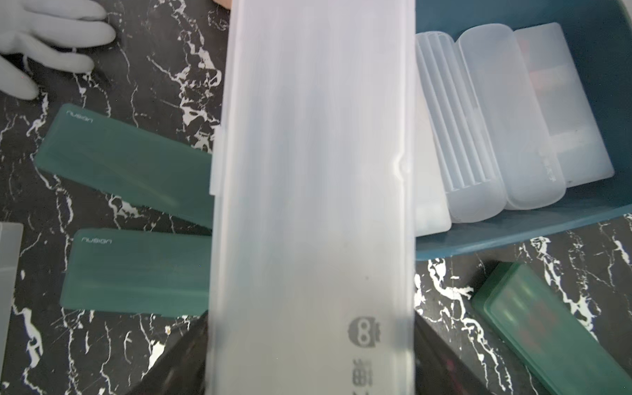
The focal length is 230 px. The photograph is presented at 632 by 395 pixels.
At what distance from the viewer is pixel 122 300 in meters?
0.214

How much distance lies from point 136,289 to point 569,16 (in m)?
0.564

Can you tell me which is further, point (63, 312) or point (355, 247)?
point (63, 312)

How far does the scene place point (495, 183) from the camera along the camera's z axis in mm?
272

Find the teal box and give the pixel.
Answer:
(526, 233)

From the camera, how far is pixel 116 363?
0.229m

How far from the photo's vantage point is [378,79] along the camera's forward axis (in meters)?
0.086

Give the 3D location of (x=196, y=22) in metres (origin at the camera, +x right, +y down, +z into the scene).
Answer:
(-0.152, -0.207, 0.285)

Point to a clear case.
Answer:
(313, 166)

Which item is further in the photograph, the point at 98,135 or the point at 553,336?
the point at 553,336

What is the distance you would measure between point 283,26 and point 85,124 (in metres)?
0.264

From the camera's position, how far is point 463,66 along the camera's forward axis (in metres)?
0.285

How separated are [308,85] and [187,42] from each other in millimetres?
288

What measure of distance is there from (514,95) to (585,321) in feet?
0.877

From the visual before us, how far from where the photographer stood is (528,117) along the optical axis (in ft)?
0.932

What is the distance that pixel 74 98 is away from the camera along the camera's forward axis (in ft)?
0.840

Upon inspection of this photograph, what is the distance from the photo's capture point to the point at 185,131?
0.266 meters

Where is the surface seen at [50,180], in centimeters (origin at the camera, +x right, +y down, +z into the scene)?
(-28.6, -1.7, 24.3)
